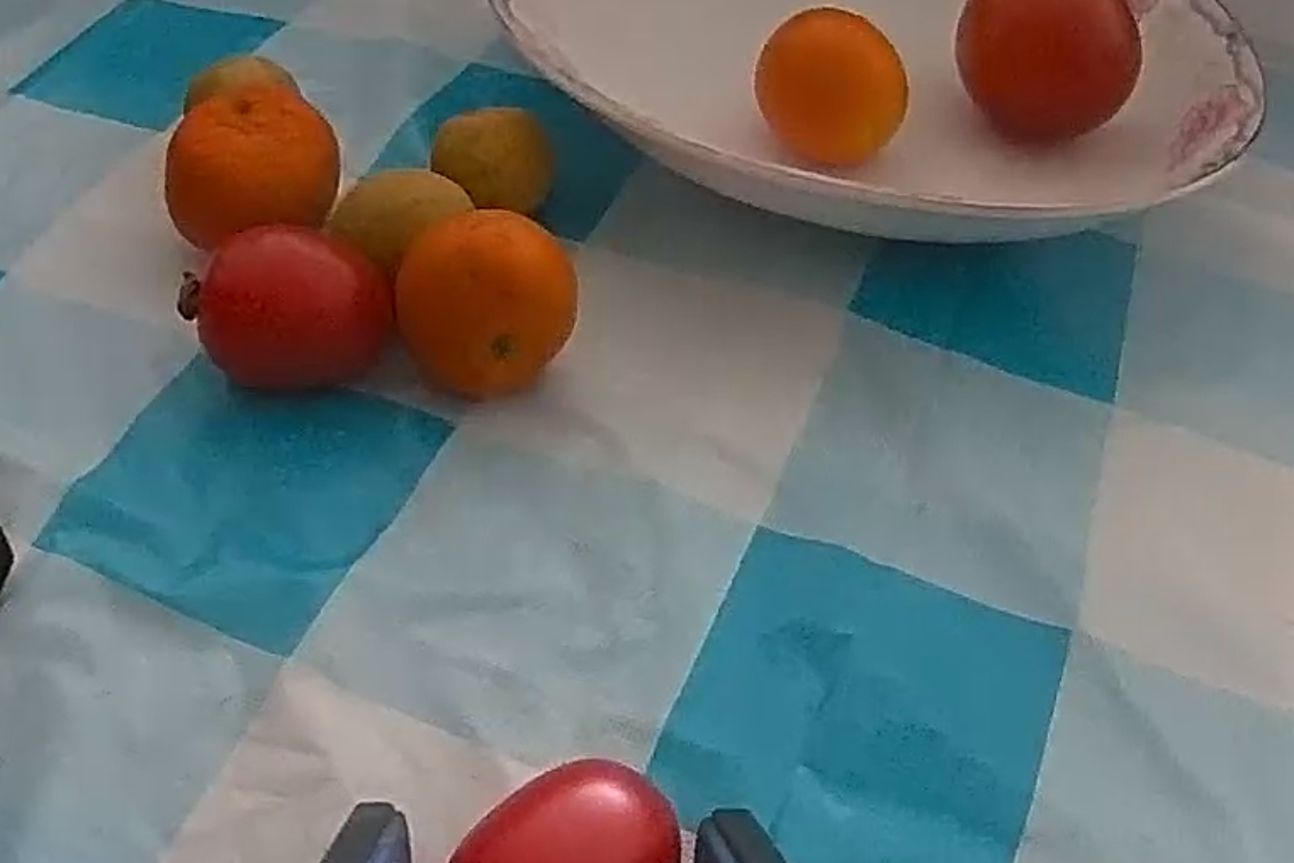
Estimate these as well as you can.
To get to the orange fruit @ (489, 287) in this view, which way must the red tomato @ (1046, 34) slide, left or right?

left

Does the orange fruit @ (489, 287) span more than 2.1 centimetres in width?

Yes.

To be placed on the red tomato @ (1046, 34), does the orange fruit @ (489, 287) have to go down or up in the frame?

up

